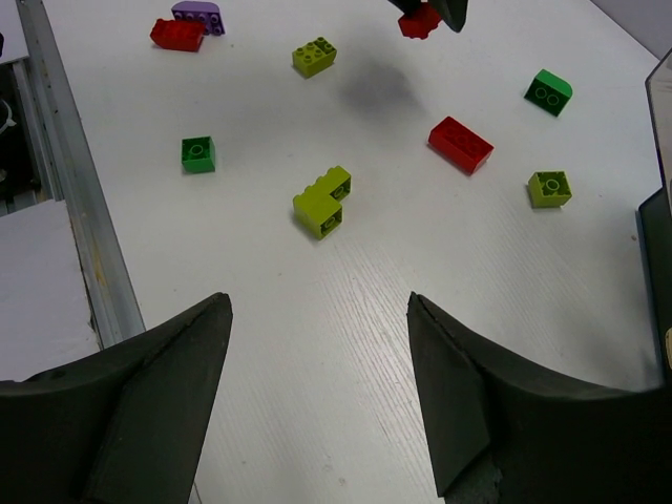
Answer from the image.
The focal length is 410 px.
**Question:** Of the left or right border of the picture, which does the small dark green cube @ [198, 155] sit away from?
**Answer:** right

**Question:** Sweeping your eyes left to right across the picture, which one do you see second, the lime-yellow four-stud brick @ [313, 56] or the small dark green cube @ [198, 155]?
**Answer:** the lime-yellow four-stud brick

